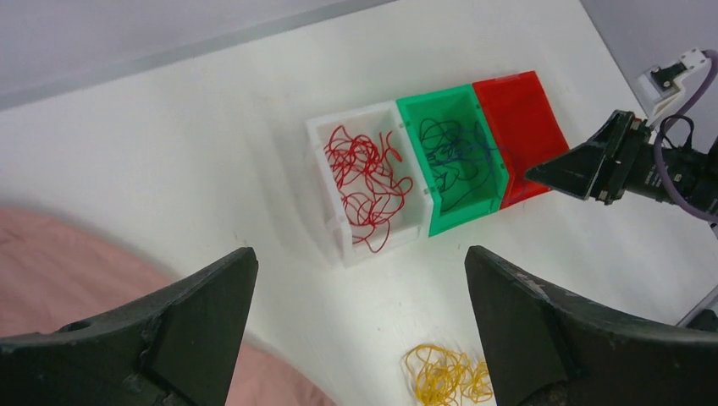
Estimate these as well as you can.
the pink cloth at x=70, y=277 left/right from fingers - left by 11.9 inches
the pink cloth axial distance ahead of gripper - 4.0 inches
